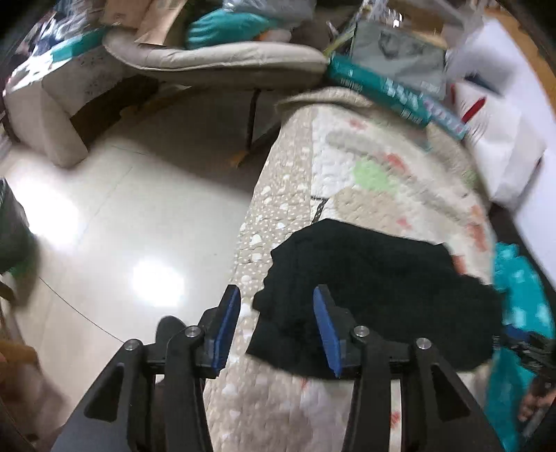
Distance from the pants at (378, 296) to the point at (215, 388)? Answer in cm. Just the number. 21.1
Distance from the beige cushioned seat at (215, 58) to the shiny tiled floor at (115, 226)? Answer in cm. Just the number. 54.4
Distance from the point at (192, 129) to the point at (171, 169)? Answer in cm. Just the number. 25.8
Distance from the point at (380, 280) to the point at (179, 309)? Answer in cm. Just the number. 45.7
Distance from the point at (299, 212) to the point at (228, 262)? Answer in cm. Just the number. 34.4
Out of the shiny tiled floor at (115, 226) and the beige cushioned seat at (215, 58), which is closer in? beige cushioned seat
